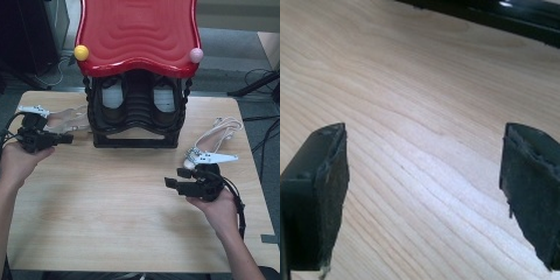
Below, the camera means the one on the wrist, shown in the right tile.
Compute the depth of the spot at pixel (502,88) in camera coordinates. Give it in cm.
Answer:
22.3 centimeters.
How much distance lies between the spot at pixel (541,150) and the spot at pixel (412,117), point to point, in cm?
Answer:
15.1 centimeters.
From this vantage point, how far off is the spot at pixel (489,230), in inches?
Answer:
6.9 inches.
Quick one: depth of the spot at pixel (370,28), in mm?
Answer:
299 millimeters.
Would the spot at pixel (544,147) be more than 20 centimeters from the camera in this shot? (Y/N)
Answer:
N.
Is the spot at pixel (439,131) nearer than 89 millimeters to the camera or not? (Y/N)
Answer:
N.
